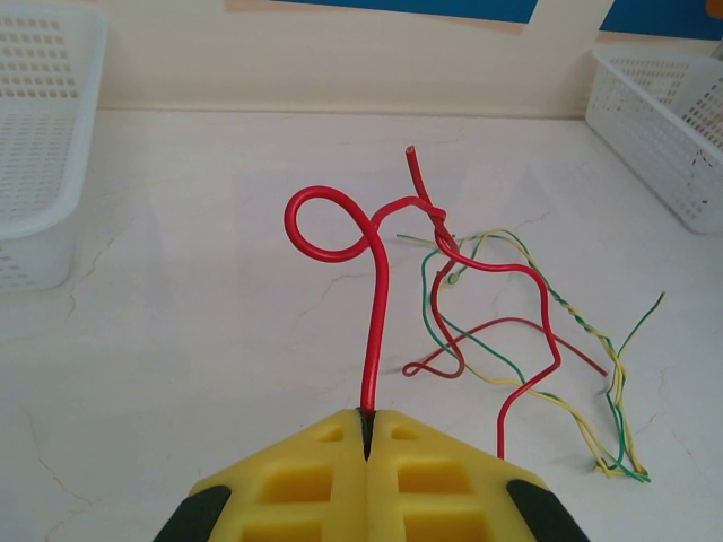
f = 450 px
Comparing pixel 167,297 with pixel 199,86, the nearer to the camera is pixel 167,297.
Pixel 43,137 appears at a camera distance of 476 mm.
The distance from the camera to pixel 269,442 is 312 mm.
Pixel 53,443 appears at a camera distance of 289 mm.
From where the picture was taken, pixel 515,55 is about 651 mm away.
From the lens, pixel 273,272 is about 413 mm away.
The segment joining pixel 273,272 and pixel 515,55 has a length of 503 mm.
